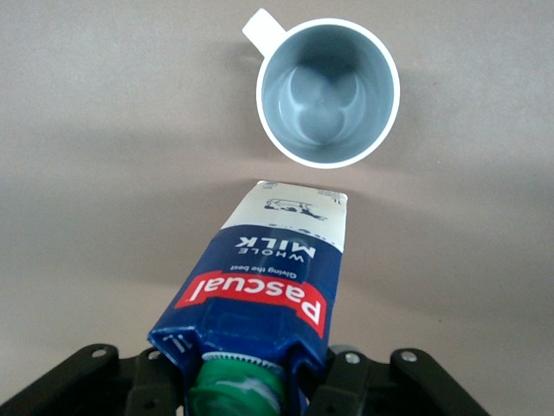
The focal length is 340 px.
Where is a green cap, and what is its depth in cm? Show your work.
Pixel: (231, 387)
Edges: (193, 387), (283, 387)
Size in pixels = 283 - 193 = 90 px
Actual size: about 2.7 cm
Depth = focal length * actual size / size in pixels = 340 * 2.7 / 90 = 10.2 cm
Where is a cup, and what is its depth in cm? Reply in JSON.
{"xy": [327, 87], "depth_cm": 27.5}
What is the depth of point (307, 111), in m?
0.281
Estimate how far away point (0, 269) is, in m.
0.362
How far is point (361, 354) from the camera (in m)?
0.116
